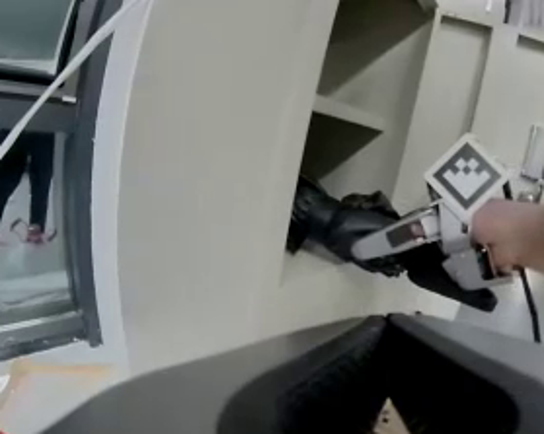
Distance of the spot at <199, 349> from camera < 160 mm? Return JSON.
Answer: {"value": false}
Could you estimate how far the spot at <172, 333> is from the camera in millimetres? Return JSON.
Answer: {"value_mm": 443}
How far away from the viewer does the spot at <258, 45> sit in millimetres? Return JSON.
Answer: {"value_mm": 256}
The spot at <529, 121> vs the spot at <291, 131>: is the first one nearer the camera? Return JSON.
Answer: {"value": false}
